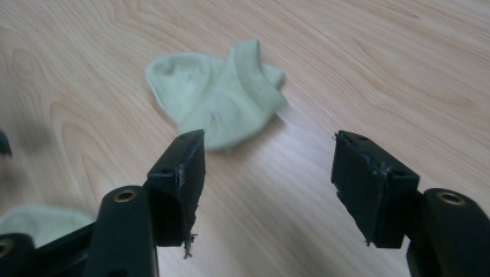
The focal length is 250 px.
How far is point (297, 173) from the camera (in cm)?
16.2
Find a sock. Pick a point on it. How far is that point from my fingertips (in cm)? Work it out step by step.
Where the fingertips would meet: pixel (264, 152), depth ≈ 11.2 cm
Sock: pixel (218, 95), depth ≈ 18.2 cm
Forward = object depth - fingertip depth = 18.2 - 11.2 = 7.0 cm
Right of the fingertips ≈ -2.7 cm
Down from the fingertips ≈ -3.8 cm
Distance = √(forward² + right² + down²) = √(7.0² + (-2.7)² + (-3.8)²) = 8.4 cm
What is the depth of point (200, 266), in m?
0.142
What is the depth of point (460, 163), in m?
0.156
